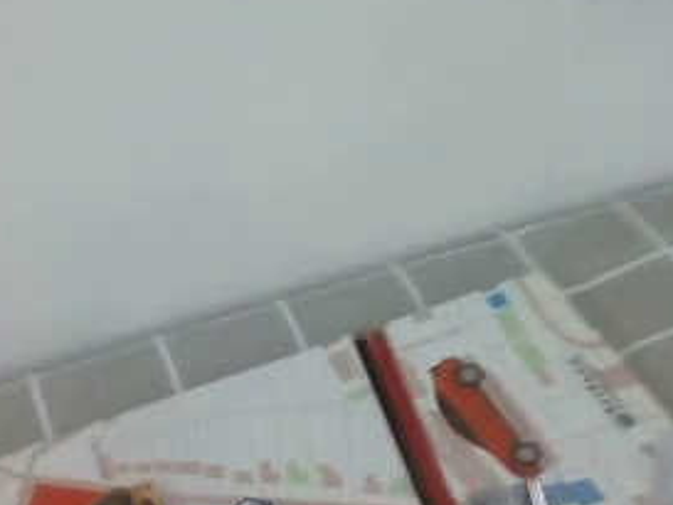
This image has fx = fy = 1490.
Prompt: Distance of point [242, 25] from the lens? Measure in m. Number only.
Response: 0.496

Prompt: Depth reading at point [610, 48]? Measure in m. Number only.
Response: 0.562

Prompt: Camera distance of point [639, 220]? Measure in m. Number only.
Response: 0.610

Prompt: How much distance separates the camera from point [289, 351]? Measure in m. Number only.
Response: 0.560

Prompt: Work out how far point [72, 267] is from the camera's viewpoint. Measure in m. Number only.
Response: 0.541

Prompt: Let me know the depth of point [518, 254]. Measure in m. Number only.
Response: 0.591

